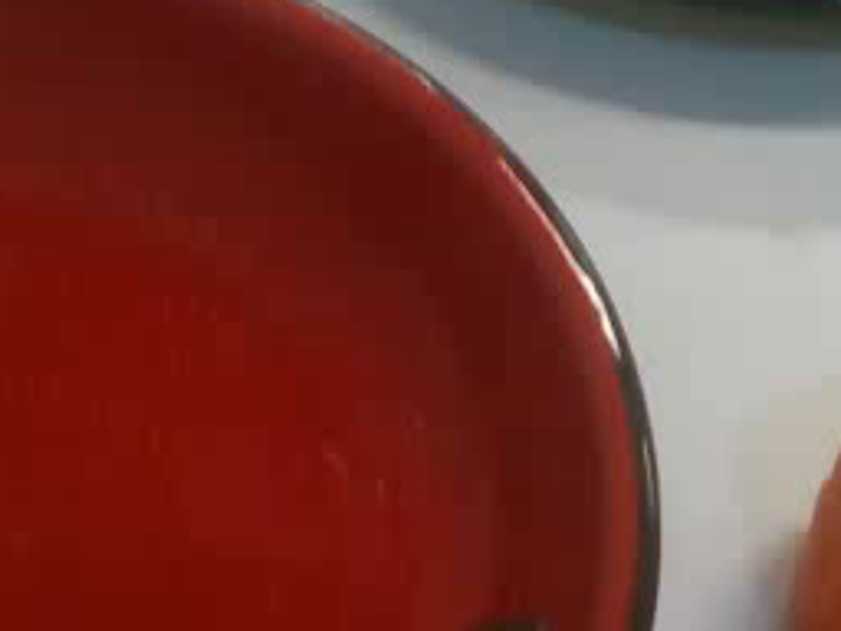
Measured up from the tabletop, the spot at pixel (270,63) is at 3.1 cm.
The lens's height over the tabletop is 26.3 cm.
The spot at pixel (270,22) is 3.6 cm above the tabletop.
